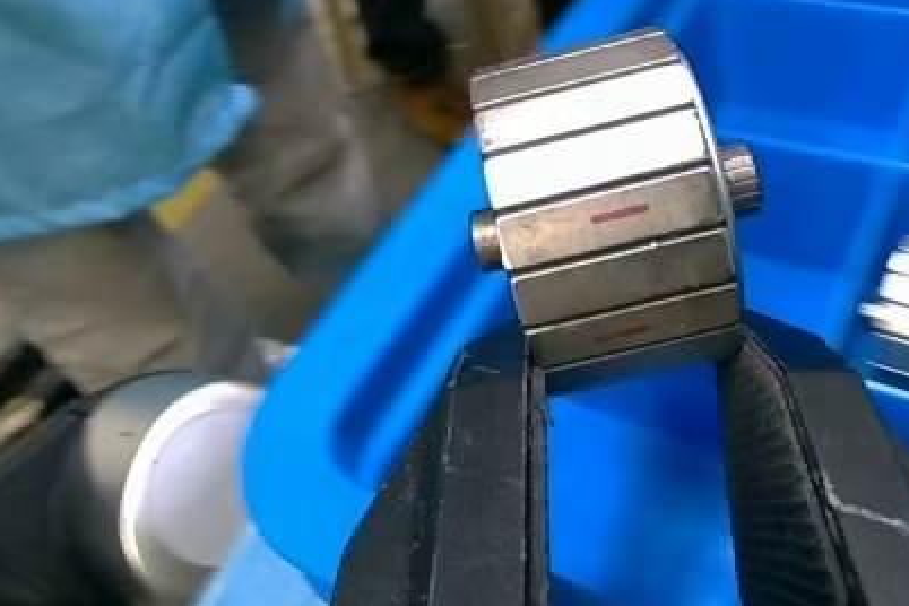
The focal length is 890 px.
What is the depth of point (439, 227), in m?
0.146
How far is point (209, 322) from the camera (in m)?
0.783
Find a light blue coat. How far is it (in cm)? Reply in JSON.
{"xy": [26, 78], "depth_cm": 53.8}
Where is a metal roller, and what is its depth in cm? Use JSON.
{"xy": [613, 188], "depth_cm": 8.8}
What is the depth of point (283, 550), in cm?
11.3
